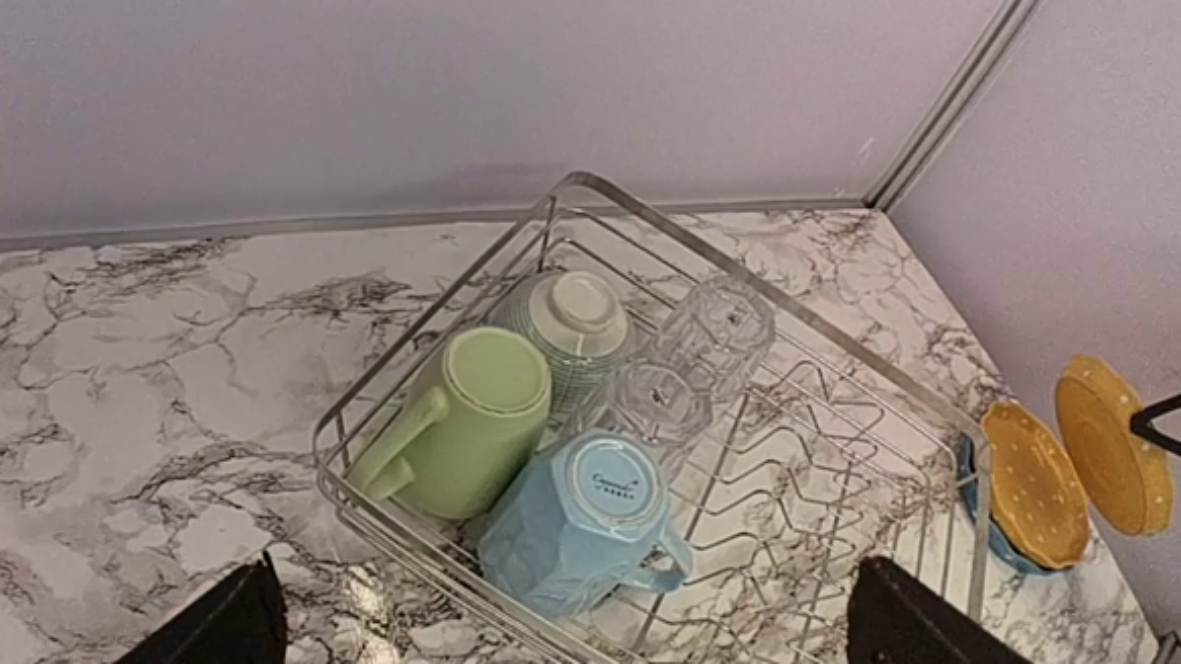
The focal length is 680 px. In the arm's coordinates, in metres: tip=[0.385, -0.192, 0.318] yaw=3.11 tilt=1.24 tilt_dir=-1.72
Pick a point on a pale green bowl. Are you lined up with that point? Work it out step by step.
Pale green bowl: at (570, 320)
Where the gripper would land if it went straight down: below the picture
Offset right in the picture ≈ 0.086 m
Offset up in the picture ≈ 0.261 m
Picture right, in the arm's axes = (cos(yaw), sin(yaw)) = (cos(3.11), sin(3.11)) = (-1.000, 0.032)
Picture up, in the arm's axes = (-sin(yaw), cos(yaw)) = (-0.032, -1.000)
Move = offset right × picture right + offset up × picture up = 0.086 × (-1.000, 0.032) + 0.261 × (-0.032, -1.000) = (-0.094, -0.258) m
Target = tip + move = (0.385, -0.192) + (-0.094, -0.258) = (0.291, -0.450) m
Distance to move = √((-0.094)² + (-0.258)²) = 0.275 m
Lined up (within 0.02 m)? 0.275 ≥ 0.02, so no
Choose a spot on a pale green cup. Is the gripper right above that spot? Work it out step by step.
Pale green cup: at (464, 418)
Where the gripper would land if it went straight down: below the picture
Offset right in the picture ≈ 0.014 m
Offset up in the picture ≈ 0.146 m
Picture right, in the arm's axes = (cos(yaw), sin(yaw)) = (cos(3.11), sin(3.11)) = (-1.000, 0.032)
Picture up, in the arm's axes = (-sin(yaw), cos(yaw)) = (-0.032, -1.000)
Move = offset right × picture right + offset up × picture up = 0.014 × (-1.000, 0.032) + 0.146 × (-0.032, -1.000) = (-0.019, -0.146) m
Target = tip + move = (0.385, -0.192) + (-0.019, -0.146) = (0.366, -0.338) m
Distance to move = √((-0.019)² + (-0.146)²) = 0.147 m
Lined up (within 0.02 m)? 0.147 ≥ 0.02, so no
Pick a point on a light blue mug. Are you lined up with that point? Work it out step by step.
Light blue mug: at (582, 521)
Where the gripper would land if it went straight down: below the picture
Offset right in the picture ≈ 0.069 m
Offset up in the picture ≈ 0.094 m
Picture right, in the arm's axes = (cos(yaw), sin(yaw)) = (cos(3.11), sin(3.11)) = (-1.000, 0.032)
Picture up, in the arm's axes = (-sin(yaw), cos(yaw)) = (-0.032, -1.000)
Move = offset right × picture right + offset up × picture up = 0.069 × (-1.000, 0.032) + 0.094 × (-0.032, -1.000) = (-0.072, -0.092) m
Target = tip + move = (0.385, -0.192) + (-0.072, -0.092) = (0.313, -0.284) m
Distance to move = √((-0.072)² + (-0.092)²) = 0.117 m
Lined up (within 0.02 m)? 0.117 ≥ 0.02, so no
